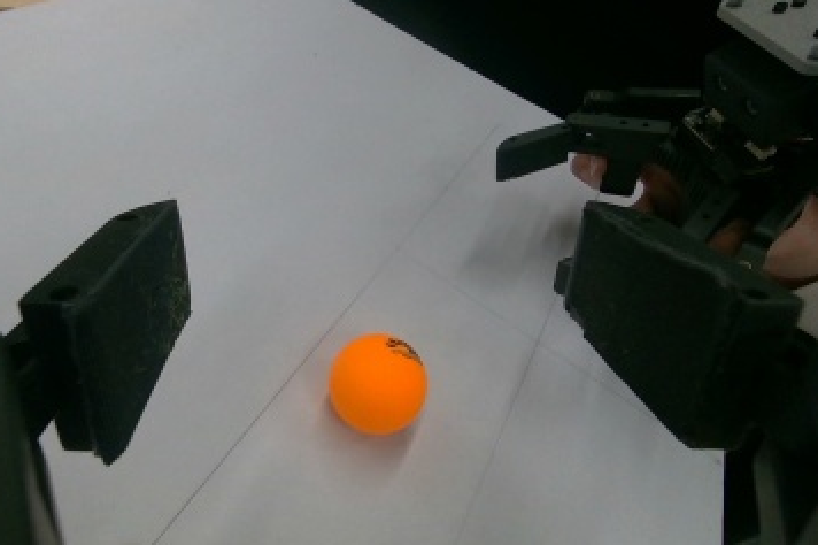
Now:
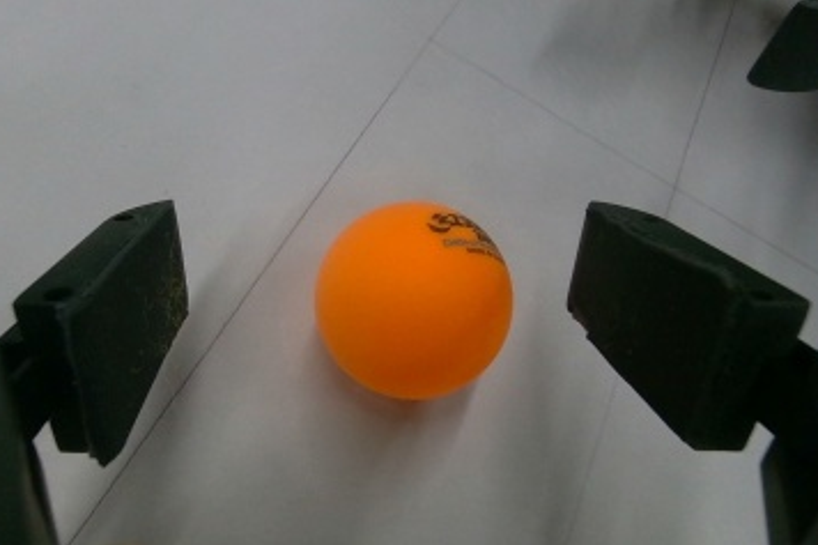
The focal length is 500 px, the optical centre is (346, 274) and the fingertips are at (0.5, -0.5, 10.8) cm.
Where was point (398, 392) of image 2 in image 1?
[369, 427]
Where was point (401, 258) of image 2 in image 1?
[373, 357]
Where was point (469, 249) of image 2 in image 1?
[405, 356]
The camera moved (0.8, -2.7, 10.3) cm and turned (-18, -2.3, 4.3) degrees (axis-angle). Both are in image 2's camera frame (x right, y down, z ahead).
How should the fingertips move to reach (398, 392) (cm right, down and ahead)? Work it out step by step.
Match in image 1: (369, 427)
Lens distortion: small
With the camera's turn undone = (369, 427) rotated by (18, 2.3, -4.3) degrees = (393, 263)
Shift in y = 263 - 392 = -129 px
Pixels from centre = 263 - 274 = -11 px
Depth = (focal length × move down - pixels from centre × move ahead) / shift = (500 × (-2.7) - (-11) × 10.3) / (-129) = (-1350 - (-113.3)) / (-129) = -1236.7 / (-129) = 9.6 cm
Right of the camera = (x - centre x) × depth / focal length = (398 - 346) × 9.6 / 500 = 1.0 cm
Down from the camera = (y - centre y) × depth / focal length = (392 - 274) × 9.6 / 500 = 2.3 cm
From the fingertips = (right, down, depth) - fingertips = (1.0, 2.3, 9.6) - (0.5, -0.5, 10.8) = (0.5, 2.8, -1.2) cm
If I closed now, would that point be between the fingertips? no
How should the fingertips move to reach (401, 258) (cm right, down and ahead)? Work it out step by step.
Match in image 1: (373, 357)
Lens distortion: small
With the camera's turn undone = (373, 357) rotated by (18, 2.3, -4.3) degrees = (393, 196)
Shift in y = 196 - 258 = -62 px
Pixels from centre = 196 - 274 = -78 px
Depth = (focal length × move down - pixels from centre × move ahead) / shift = (500 × (-2.7) - (-78) × 10.3) / (-62) = (-1350 - (-803.4)) / (-62) = -546.6 / (-62) = 8.8 cm
Right of the camera = (x - centre x) × depth / focal length = (401 - 346) × 8.8 / 500 = 1.0 cm
Down from the camera = (y - centre y) × depth / focal length = (258 - 274) × 8.8 / 500 = -0.3 cm
From the fingertips = (right, down, depth) - fingertips = (1.0, -0.3, 8.8) - (0.5, -0.5, 10.8) = (0.5, 0.2, -2.0) cm
If I closed now, would that point be between the fingertips? yes
